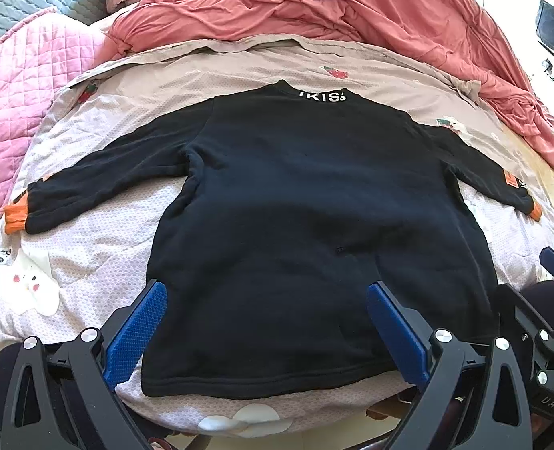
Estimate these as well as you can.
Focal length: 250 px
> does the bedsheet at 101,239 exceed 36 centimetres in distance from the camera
No.
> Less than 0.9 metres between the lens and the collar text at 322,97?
Yes.
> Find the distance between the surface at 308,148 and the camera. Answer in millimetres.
318 millimetres.
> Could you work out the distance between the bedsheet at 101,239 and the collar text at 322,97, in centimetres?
40.9 centimetres.
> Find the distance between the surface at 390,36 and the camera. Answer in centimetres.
50.1 centimetres.
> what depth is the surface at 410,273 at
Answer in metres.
0.231 metres.
